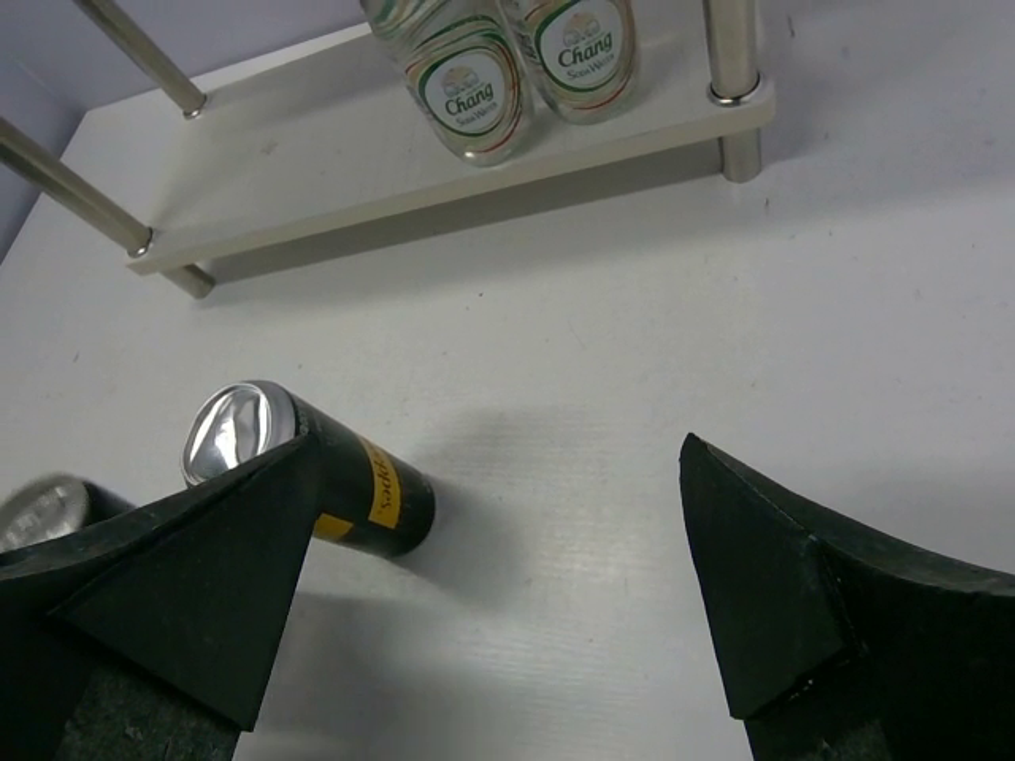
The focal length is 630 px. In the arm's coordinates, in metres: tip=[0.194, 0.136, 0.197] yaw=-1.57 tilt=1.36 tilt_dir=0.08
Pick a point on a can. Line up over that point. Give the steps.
Can: at (375, 498)
Where the gripper would land: (656, 578)
Offset right in the image ≈ -0.123 m
Offset up in the image ≈ 0.034 m
Image right, in the arm's axes = (cos(yaw), sin(yaw)) = (cos(-1.57), sin(-1.57)) = (0.001, -1.000)
Image up, in the arm's axes = (-sin(yaw), cos(yaw)) = (1.000, 0.001)
Move = offset right × image right + offset up × image up = -0.123 × (0.001, -1.000) + 0.034 × (1.000, 0.001) = (0.034, 0.123) m
Target = tip + move = (0.194, 0.136) + (0.034, 0.123) = (0.228, 0.259) m
Distance to move = √(0.034² + 0.123²) = 0.128 m
Lined up before moving (within 0.02 m)? 0.128 ≥ 0.02, so no
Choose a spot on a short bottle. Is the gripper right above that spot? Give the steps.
Short bottle: at (579, 43)
Where the gripper would land: (656, 578)
Offset right in the image ≈ 0.007 m (as if seen from straight overhead; perspective puts the point's pixel left of the landing spot)
Offset up in the image ≈ 0.251 m
Image right, in the arm's axes = (cos(yaw), sin(yaw)) = (cos(-1.57), sin(-1.57)) = (0.001, -1.000)
Image up, in the arm's axes = (-sin(yaw), cos(yaw)) = (1.000, 0.001)
Move = offset right × image right + offset up × image up = 0.007 × (0.001, -1.000) + 0.251 × (1.000, 0.001) = (0.251, -0.007) m
Target = tip + move = (0.194, 0.136) + (0.251, -0.007) = (0.445, 0.129) m
Distance to move = √(0.251² + (-0.007)²) = 0.251 m
Lined up (within 0.02 m)? 0.251 ≥ 0.02, so no
